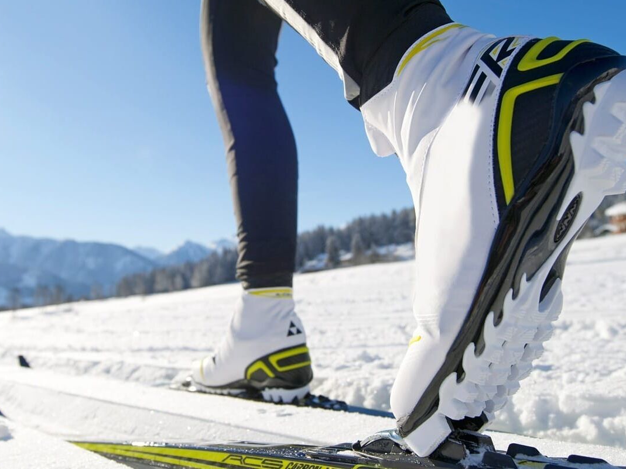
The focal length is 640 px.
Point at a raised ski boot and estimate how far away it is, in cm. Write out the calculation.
Position in the image: (498, 203)
Edge pixels: (431, 452), (538, 41)
Size in pixels = sqrt((538 - 431)**2 + (452 - 41)**2) = 425 px
Physical size ~ 24.7 cm
Distance from the camera = focal length * physical size / size in pixels = 640 * 24.7 / 425 = 37.2 cm
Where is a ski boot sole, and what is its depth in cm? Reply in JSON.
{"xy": [560, 224], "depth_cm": 36.9}
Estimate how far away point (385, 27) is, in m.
0.40
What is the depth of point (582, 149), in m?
0.35
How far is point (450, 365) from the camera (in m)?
0.37
